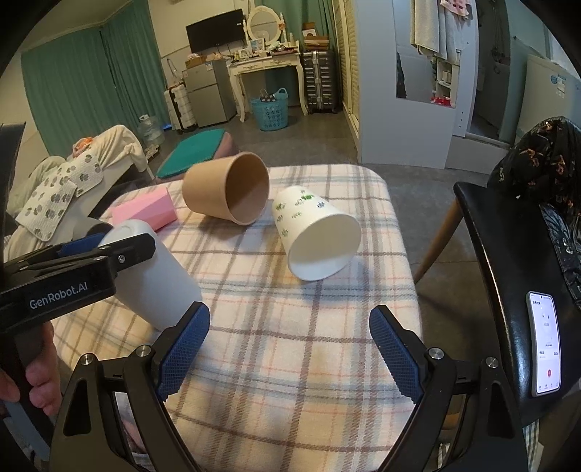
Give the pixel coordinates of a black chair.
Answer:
[508,291]

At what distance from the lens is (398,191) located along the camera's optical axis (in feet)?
3.523

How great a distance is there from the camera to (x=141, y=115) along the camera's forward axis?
2509mm

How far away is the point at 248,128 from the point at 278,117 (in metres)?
0.398

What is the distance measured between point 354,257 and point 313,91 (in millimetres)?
2262

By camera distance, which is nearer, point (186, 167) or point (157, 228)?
point (157, 228)

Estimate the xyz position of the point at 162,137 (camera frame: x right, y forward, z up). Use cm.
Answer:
(-165.0, 230.8, 137.9)

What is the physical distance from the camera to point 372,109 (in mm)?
997

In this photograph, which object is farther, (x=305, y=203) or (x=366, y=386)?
(x=305, y=203)

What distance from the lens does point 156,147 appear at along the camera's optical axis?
2.061 metres

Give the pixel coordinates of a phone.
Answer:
(545, 345)

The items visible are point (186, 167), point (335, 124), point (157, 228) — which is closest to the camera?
point (157, 228)

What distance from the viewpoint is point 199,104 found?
2085 mm

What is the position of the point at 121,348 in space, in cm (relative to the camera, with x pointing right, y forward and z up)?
(-19.2, 18.0, -11.8)

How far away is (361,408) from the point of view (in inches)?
5.08

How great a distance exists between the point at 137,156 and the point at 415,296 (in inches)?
72.59

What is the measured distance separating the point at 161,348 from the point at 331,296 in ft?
0.511

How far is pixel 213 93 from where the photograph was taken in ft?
6.534

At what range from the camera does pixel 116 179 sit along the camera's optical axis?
1.190 m

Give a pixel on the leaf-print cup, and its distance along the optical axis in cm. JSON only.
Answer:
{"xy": [316, 232], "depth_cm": 17.6}
